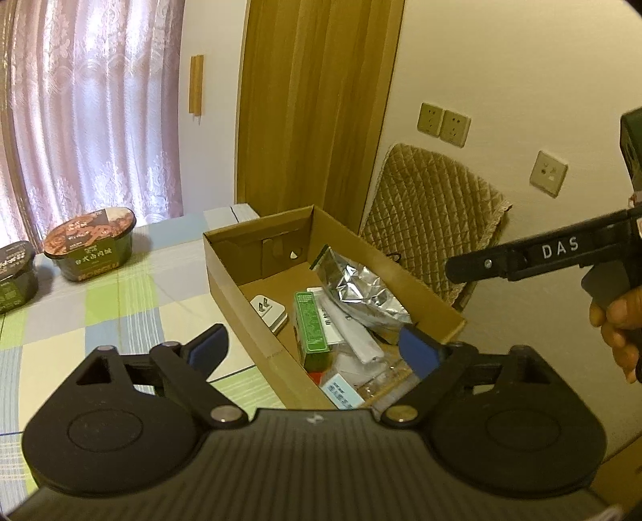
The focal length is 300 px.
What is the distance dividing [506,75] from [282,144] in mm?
626

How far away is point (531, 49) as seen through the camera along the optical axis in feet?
1.45

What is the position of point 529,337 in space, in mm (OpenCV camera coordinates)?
(604, 230, 661)

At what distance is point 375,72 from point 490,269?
2.748 feet

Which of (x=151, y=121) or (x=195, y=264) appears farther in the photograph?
(x=151, y=121)

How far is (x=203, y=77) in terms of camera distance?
0.80m

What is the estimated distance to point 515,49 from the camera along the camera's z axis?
47.7cm

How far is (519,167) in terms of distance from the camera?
59.4 cm

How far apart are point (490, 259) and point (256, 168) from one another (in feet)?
2.23

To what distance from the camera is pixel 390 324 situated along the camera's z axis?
0.40m

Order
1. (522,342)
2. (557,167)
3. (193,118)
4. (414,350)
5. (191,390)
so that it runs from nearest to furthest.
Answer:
(191,390) → (414,350) → (557,167) → (522,342) → (193,118)

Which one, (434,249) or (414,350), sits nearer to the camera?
(414,350)

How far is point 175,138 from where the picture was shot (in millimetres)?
1283

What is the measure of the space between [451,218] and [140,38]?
1.44m

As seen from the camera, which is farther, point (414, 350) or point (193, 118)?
point (193, 118)

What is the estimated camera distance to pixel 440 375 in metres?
0.07

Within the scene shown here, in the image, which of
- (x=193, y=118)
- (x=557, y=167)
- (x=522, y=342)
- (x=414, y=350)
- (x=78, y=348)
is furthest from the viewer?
(x=193, y=118)

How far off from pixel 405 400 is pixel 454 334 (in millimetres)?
298

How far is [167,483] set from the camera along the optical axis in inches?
1.42

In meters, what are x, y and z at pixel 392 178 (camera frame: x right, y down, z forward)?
(0.234, -0.236, 0.870)

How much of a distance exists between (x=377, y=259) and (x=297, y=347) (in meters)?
0.18

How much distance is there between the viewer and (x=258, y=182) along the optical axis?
77.5 centimetres

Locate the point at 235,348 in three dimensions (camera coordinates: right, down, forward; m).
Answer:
(-0.119, 0.138, 0.420)
